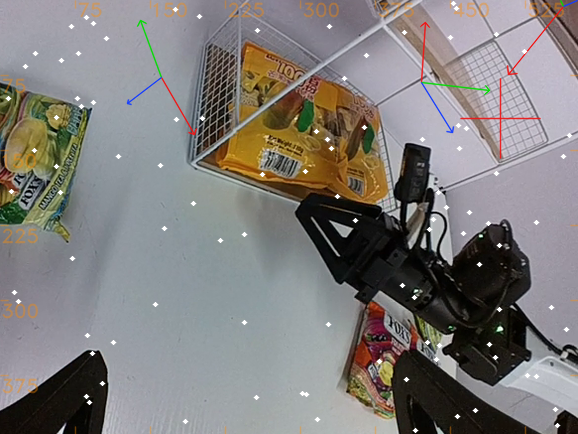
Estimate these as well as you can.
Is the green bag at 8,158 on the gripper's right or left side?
Left.
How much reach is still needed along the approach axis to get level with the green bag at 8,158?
Around 5.5 inches to go.
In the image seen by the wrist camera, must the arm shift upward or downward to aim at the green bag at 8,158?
Shift up, then it points at the green bag at 8,158.
